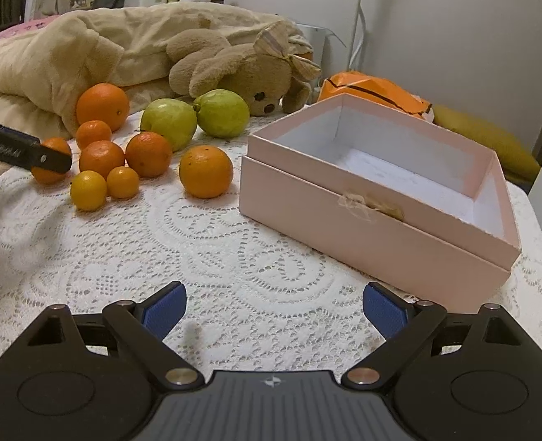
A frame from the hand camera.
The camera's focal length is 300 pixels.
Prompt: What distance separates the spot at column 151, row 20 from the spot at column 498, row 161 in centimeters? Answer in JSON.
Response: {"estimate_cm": 55.3}

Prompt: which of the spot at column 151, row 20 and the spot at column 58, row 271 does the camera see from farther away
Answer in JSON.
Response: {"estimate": "spot at column 151, row 20"}

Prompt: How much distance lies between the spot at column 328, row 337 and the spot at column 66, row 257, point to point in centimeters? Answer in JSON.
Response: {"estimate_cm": 18.2}

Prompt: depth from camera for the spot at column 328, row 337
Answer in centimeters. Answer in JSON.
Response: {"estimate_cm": 16.4}

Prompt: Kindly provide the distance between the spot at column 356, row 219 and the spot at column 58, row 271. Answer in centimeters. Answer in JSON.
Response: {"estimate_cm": 20.1}

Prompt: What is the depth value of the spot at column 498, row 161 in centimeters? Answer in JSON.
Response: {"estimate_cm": 24.6}

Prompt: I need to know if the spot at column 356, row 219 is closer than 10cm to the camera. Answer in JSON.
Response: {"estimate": false}

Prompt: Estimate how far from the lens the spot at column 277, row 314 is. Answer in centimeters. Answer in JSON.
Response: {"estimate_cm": 17.4}

